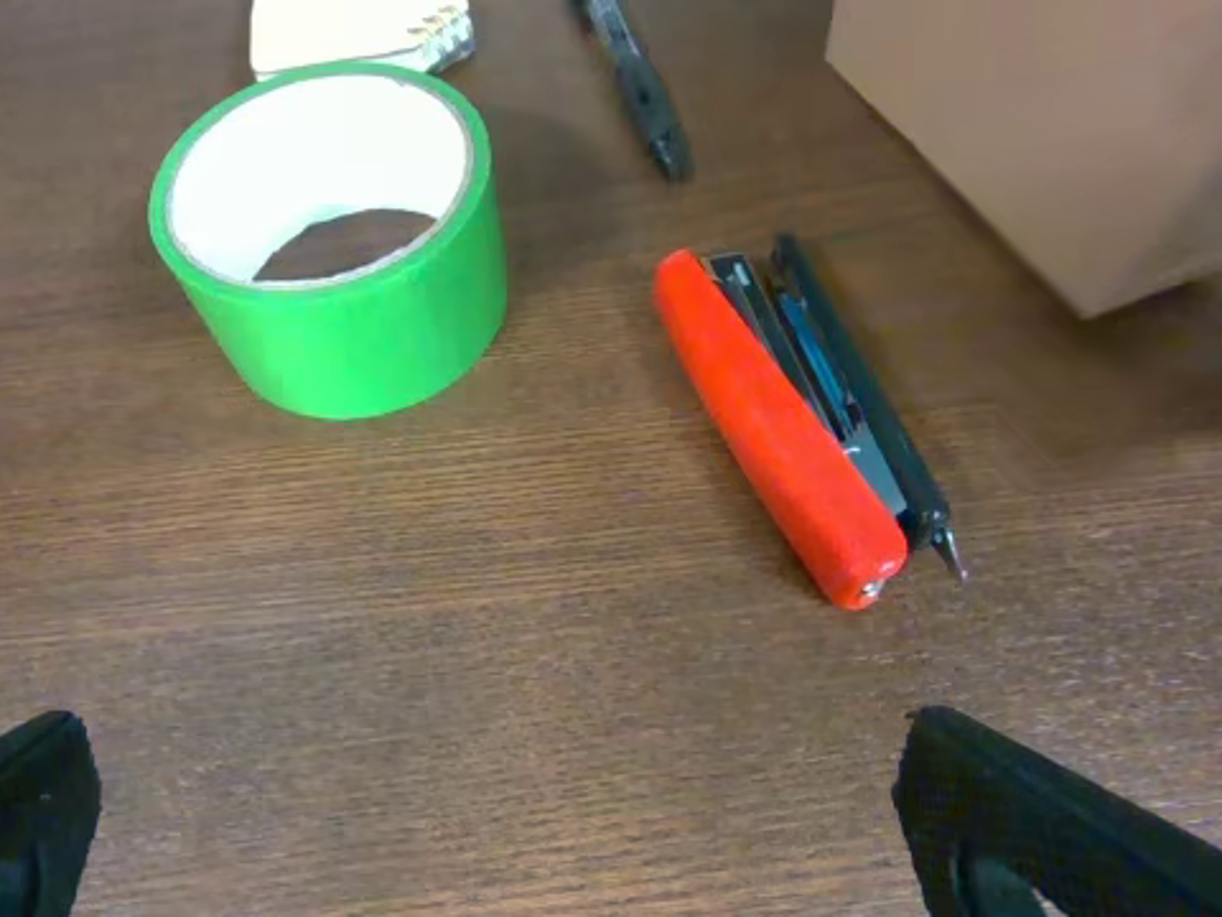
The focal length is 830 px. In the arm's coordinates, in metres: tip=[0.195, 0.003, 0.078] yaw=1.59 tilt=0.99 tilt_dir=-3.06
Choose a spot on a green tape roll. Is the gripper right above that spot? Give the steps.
Green tape roll: pixel (350, 138)
Going straight down, the gripper lands at: (548, 839)
Error right in the image ≈ -0.053 m
Error up in the image ≈ 0.188 m
Image right, in the arm's axes = (cos(yaw), sin(yaw)) = (cos(1.59), sin(1.59)) = (-0.019, 1.000)
Image up, in the arm's axes = (-sin(yaw), cos(yaw)) = (-1.000, -0.019)
Move = error right * image right + error up * image up = -0.053 * (-0.019, 1.000) + 0.188 * (-1.000, -0.019) = (-0.187, -0.057) m
Target = tip + move = (0.195, 0.003) + (-0.187, -0.057) = (0.008, -0.054) m
Length of the move = sqrt((-0.187)^2 + (-0.057)^2) = 0.195 m
Lined up (within 0.02 m)? 0.195 >= 0.02, so no
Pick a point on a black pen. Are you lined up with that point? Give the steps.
Black pen: pixel (640, 80)
Going straight down, the gripper lands at: (548, 839)
Error right in the image ≈ 0.037 m
Error up in the image ≈ 0.236 m
Image right, in the arm's axes = (cos(yaw), sin(yaw)) = (cos(1.59), sin(1.59)) = (-0.019, 1.000)
Image up, in the arm's axes = (-sin(yaw), cos(yaw)) = (-1.000, -0.019)
Move = error right * image right + error up * image up = 0.037 * (-0.019, 1.000) + 0.236 * (-1.000, -0.019) = (-0.237, 0.033) m
Target = tip + move = (0.195, 0.003) + (-0.237, 0.033) = (-0.042, 0.036) m
Length of the move = sqrt((-0.237)^2 + 0.033^2) = 0.239 m
Lined up (within 0.02 m)? 0.239 >= 0.02, so no
